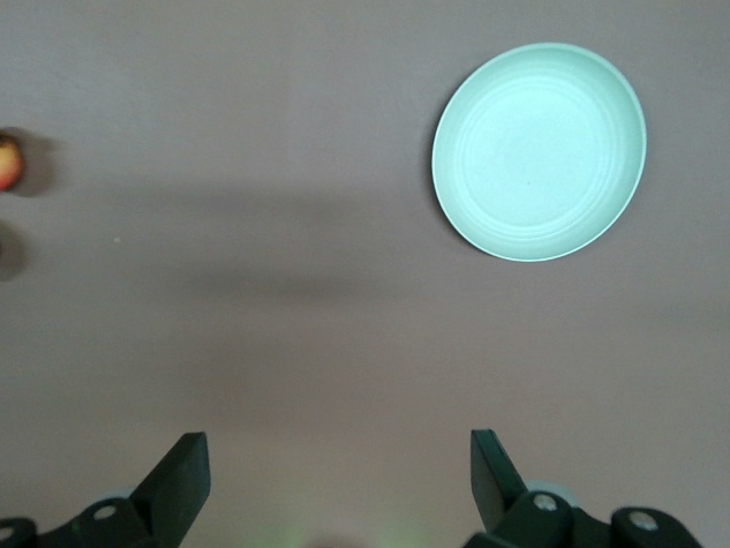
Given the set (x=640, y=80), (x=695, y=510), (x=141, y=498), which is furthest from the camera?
(x=695, y=510)

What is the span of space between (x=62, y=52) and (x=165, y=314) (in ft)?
1.031

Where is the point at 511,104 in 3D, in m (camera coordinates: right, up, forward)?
(0.157, 0.182, 0.476)

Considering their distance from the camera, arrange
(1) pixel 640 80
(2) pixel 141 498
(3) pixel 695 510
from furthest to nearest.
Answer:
(3) pixel 695 510 → (1) pixel 640 80 → (2) pixel 141 498

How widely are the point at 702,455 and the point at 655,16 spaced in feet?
1.764

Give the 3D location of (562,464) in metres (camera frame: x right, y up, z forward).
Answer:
(0.266, -0.256, 0.592)

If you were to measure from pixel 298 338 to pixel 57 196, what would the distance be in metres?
0.335

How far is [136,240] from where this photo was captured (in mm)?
543

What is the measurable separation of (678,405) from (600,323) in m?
0.159

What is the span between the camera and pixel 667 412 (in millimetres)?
563

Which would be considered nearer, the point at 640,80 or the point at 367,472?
the point at 640,80

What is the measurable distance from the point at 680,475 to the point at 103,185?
82.6cm

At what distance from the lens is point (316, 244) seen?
0.532m

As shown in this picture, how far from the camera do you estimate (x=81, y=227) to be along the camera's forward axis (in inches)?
21.33

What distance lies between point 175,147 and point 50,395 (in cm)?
38.8

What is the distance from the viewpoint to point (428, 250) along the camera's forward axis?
527 millimetres

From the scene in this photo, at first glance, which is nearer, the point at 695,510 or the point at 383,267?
the point at 383,267

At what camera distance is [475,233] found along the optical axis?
1.663 ft

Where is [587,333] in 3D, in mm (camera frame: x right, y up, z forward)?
(274, -74, 542)

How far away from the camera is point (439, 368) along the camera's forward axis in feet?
1.854

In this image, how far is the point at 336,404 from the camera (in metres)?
0.587

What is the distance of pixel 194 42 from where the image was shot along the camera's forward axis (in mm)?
481
